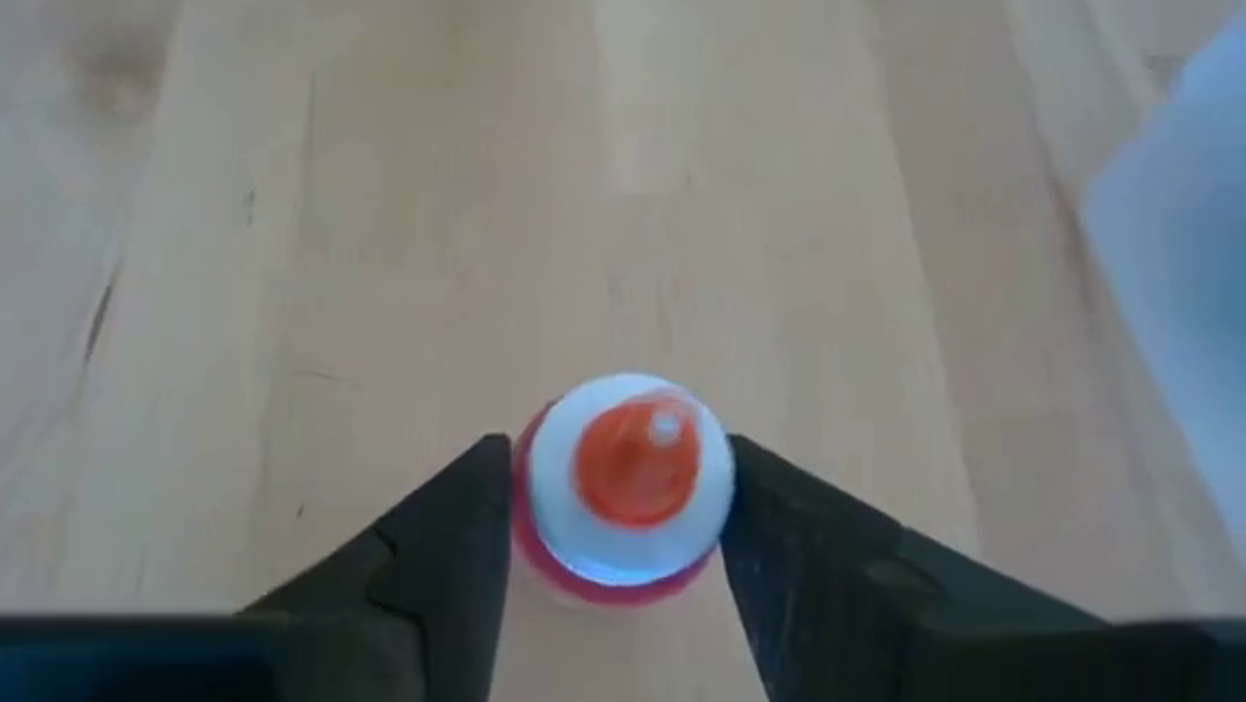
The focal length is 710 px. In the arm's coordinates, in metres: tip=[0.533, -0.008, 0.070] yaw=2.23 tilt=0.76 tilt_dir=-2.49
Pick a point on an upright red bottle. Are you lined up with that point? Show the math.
Upright red bottle: at (626, 486)
Where the gripper would land if lowered straight down: (613, 474)
Gap right in the image ≈ -0.001 m
Gap up in the image ≈ -0.006 m
Image right, in the arm's axes = (cos(yaw), sin(yaw)) = (cos(2.23), sin(2.23)) = (-0.612, 0.790)
Image up, in the arm's axes = (-sin(yaw), cos(yaw)) = (-0.790, -0.612)
Move = gap right · image right + gap up · image up = -0.001 · (-0.612, 0.790) + (-0.006) · (-0.790, -0.612) = (0.005, 0.003) m
Goal = tip + move = (0.533, -0.008) + (0.005, 0.003) = (0.538, -0.005) m
Distance to move = √(0.005² + 0.003²) = 0.006 m
Lined up (within 0.02 m)? 0.006 < 0.02, so yes
